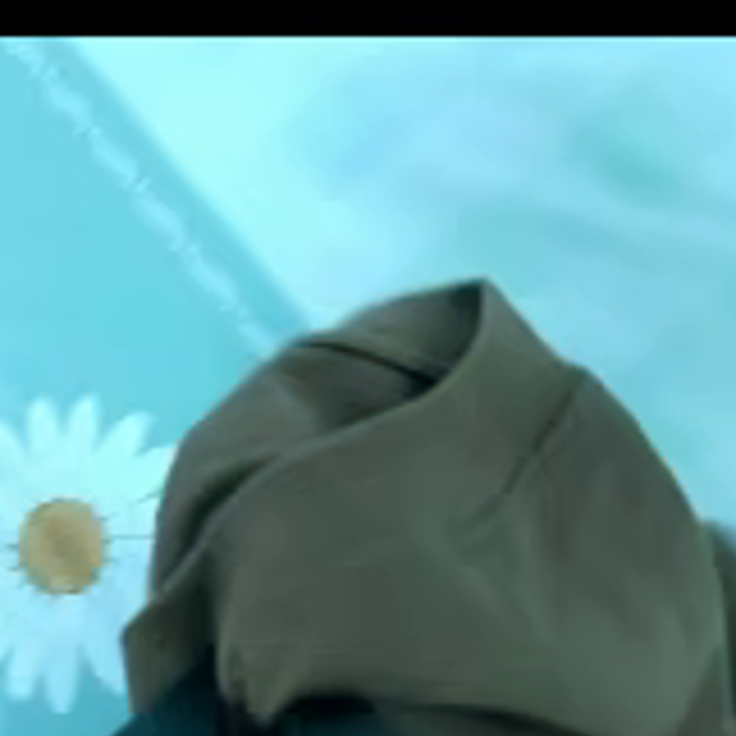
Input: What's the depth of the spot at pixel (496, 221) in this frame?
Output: approx. 39.4cm
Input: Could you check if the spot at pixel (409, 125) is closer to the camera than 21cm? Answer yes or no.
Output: no
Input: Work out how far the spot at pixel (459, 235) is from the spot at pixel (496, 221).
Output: approx. 1.4cm
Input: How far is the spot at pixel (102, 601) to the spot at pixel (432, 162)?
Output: approx. 20.8cm
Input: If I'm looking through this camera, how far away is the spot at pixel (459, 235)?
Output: approx. 39.5cm
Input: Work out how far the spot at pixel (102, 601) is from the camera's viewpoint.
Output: approx. 38.8cm
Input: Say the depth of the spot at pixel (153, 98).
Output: approx. 43.6cm
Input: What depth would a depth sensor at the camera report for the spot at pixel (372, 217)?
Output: approx. 40.4cm
